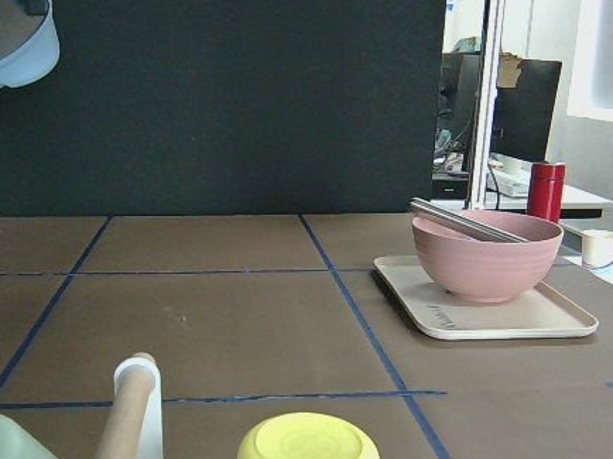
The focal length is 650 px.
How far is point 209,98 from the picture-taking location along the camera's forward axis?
4.320ft

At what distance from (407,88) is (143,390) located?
1.195 meters

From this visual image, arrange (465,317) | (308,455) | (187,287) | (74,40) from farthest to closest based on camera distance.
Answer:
(74,40)
(187,287)
(465,317)
(308,455)

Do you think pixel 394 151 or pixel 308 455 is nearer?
pixel 308 455

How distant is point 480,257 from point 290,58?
67.2 centimetres

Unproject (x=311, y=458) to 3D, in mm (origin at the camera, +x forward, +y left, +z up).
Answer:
(253, -2, -90)

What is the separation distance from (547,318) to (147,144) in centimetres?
84.4

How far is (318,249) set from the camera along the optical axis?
1143 mm

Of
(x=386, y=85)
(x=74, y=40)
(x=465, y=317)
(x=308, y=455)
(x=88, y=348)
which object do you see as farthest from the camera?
(x=386, y=85)

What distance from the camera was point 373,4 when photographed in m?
1.318

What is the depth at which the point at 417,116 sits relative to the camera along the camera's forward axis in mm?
1389

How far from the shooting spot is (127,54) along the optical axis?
127.7cm

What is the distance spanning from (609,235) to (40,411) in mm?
1144

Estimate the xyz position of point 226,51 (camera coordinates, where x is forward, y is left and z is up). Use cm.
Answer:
(130.0, 15.9, 35.3)

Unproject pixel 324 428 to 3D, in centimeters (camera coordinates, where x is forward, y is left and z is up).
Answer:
(27.3, -0.7, -8.4)

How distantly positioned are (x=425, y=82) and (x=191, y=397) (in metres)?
0.959

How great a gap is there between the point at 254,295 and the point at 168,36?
636 millimetres

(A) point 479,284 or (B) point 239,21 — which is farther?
(B) point 239,21

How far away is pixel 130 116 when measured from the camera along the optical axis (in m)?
1.306

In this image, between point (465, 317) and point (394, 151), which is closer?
point (465, 317)

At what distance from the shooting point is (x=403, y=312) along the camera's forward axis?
849 millimetres

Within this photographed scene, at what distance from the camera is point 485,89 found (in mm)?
1355

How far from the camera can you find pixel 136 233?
1.216 m
